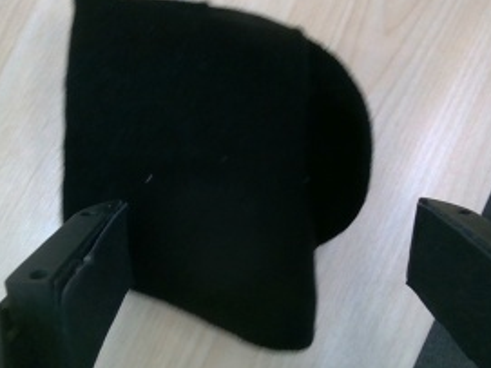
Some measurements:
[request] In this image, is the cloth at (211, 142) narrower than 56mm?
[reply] No
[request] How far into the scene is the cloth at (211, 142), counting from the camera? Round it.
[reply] 13cm
